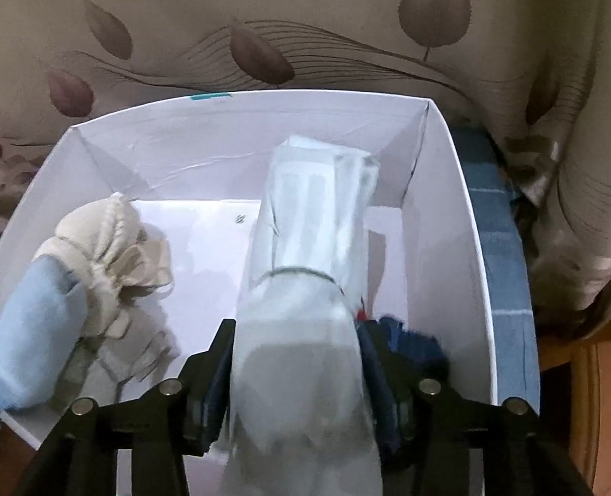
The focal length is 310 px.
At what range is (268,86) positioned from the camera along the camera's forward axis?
0.266 m

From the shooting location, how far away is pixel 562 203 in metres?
0.193

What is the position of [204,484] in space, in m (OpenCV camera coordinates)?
(-0.068, 0.161, 0.156)

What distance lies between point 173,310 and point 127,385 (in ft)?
0.243

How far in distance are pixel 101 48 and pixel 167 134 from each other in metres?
0.161

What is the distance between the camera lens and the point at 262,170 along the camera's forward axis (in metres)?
0.242

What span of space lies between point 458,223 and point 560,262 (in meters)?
0.213

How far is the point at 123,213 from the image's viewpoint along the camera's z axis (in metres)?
0.207

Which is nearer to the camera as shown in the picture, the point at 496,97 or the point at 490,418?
the point at 490,418

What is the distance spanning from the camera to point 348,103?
7.23 inches

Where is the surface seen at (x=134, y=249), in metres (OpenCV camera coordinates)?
(-0.131, 0.001, 0.212)

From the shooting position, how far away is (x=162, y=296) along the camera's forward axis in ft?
0.772

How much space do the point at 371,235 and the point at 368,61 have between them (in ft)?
0.488

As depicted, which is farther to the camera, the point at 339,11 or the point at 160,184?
the point at 160,184

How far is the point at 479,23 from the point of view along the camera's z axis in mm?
155

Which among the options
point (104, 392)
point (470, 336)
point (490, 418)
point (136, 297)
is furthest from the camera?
point (136, 297)

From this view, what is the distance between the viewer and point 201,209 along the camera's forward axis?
0.905 ft

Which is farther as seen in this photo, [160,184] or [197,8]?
[160,184]

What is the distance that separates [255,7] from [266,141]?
0.112 metres

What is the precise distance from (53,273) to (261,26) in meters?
0.227

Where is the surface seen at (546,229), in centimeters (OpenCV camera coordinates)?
(23.6, -1.8, 23.4)

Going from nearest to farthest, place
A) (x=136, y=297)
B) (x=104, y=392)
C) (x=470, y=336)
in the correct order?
(x=470, y=336) → (x=104, y=392) → (x=136, y=297)

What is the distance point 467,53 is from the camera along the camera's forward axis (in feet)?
0.607
